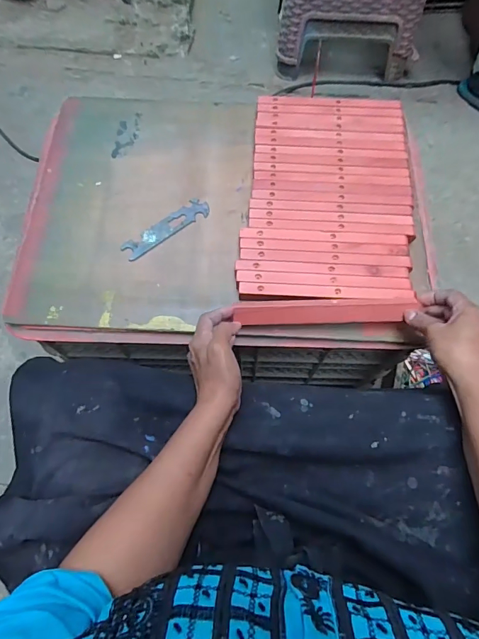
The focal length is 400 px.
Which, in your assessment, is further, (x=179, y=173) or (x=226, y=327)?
(x=179, y=173)

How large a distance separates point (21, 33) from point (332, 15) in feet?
3.024

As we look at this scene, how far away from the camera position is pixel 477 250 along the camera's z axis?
0.931 meters

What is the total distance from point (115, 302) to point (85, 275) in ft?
0.191

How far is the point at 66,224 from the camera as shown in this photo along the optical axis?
56.4 centimetres

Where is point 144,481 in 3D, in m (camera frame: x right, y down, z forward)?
(-0.083, 0.142, 0.350)

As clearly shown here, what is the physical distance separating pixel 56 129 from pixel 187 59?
2.306 feet

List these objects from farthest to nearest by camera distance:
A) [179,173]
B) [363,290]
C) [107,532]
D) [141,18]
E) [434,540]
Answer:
1. [141,18]
2. [179,173]
3. [363,290]
4. [434,540]
5. [107,532]

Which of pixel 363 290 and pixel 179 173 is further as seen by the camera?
pixel 179 173

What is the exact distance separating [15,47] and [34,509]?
140.2 centimetres

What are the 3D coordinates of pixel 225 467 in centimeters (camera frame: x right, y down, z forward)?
(-1.5, 16.0, 43.3)

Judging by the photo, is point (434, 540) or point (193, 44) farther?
point (193, 44)

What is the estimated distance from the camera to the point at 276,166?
1.894ft

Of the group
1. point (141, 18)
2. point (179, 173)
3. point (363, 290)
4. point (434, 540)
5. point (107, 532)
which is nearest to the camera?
point (107, 532)

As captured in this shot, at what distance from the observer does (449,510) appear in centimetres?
37.4

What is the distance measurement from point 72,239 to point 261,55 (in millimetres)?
928

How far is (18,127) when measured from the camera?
1.063 meters

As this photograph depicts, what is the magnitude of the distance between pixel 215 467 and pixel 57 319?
0.953 ft

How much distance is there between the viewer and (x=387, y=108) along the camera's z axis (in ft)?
2.034

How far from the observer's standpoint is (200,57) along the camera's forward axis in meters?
1.162

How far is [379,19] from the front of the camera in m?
0.975

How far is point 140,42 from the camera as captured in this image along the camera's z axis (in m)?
1.152

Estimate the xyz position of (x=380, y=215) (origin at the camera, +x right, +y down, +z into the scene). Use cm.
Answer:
(19.3, -14.2, 54.7)
